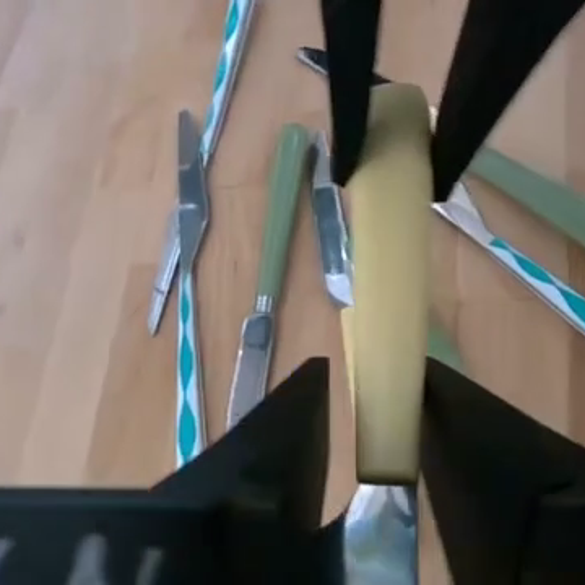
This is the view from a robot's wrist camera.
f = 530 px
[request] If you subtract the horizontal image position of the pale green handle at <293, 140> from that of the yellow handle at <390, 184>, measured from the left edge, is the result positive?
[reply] yes
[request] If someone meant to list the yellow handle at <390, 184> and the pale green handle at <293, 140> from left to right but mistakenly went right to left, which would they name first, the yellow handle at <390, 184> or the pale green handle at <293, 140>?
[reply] the yellow handle
